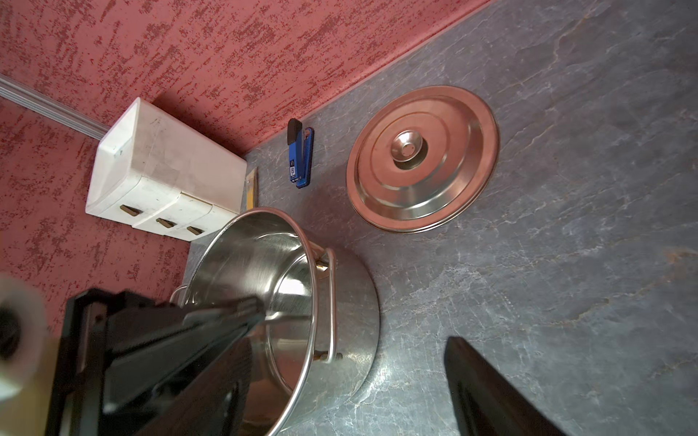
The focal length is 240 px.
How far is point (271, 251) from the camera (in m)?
0.449
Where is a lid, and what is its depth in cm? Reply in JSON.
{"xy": [422, 158], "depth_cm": 39.8}
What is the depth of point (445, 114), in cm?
40.5
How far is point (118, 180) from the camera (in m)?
0.522
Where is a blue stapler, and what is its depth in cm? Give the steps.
Pixel: (299, 137)
Opposite edges: (300, 121), (300, 188)
Apparent span = 188 − 121 = 67 px
Actual span ≈ 15.0 cm
Depth = focal length × actual span ÷ apparent span = 240 × 15.0 ÷ 67 = 53.7 cm
